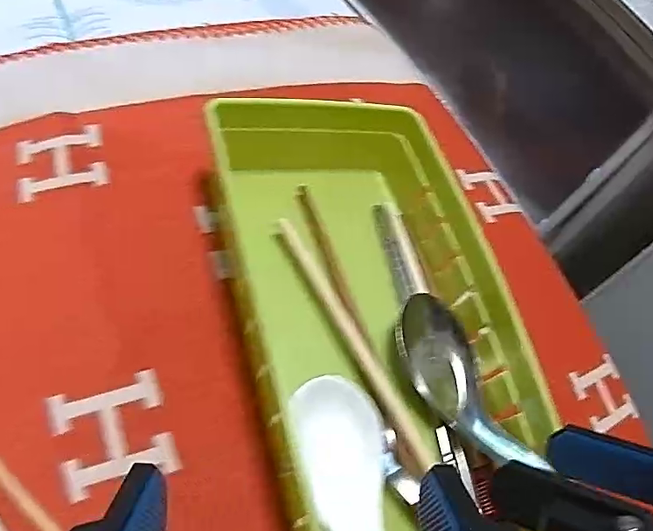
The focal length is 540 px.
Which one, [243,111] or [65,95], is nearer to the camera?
[243,111]

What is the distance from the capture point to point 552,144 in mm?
634

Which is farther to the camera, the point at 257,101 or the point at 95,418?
the point at 257,101

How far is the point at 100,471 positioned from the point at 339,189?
0.635 feet

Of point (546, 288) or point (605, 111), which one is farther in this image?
point (605, 111)

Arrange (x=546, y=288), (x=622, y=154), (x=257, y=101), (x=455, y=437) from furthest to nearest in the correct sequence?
(x=622, y=154) > (x=546, y=288) > (x=257, y=101) > (x=455, y=437)

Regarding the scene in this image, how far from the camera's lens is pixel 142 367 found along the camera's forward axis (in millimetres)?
214

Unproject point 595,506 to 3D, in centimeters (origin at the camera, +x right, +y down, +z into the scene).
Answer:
(7.5, 6.2, 12.3)

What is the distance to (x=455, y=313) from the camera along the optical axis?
265 millimetres

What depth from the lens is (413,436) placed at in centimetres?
22.0

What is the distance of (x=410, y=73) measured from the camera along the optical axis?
1.316 ft

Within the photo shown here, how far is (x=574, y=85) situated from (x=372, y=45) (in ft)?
1.057

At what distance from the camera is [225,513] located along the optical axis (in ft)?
0.631

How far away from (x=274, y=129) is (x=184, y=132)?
5.8cm

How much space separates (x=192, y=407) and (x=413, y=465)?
0.097 m

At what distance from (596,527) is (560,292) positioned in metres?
0.227

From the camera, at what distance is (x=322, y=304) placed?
10.07 inches

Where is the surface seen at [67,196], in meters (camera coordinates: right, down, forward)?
(-0.129, -0.038, 0.249)

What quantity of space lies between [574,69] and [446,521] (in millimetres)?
629

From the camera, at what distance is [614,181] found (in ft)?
1.846

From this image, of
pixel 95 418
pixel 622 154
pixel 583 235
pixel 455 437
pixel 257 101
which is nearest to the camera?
pixel 95 418

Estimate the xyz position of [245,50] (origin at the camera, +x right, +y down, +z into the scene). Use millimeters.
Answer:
(-54, -153, 355)

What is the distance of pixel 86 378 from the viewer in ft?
0.669
